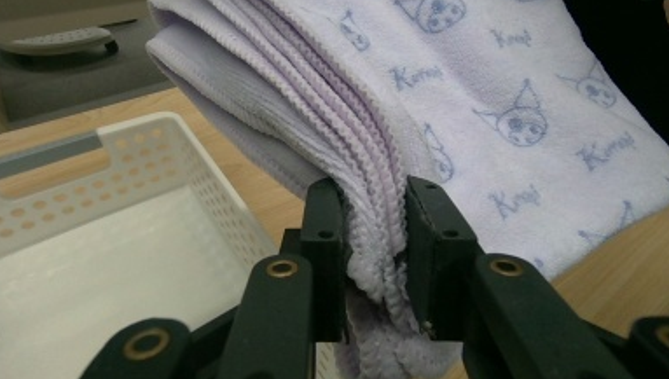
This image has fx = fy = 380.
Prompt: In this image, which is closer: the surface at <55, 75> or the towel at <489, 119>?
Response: towel at <489, 119>

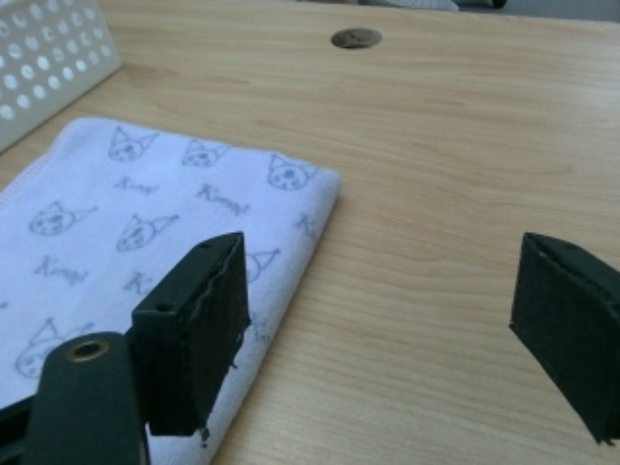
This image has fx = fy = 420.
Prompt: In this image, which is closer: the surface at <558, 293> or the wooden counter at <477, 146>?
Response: surface at <558, 293>

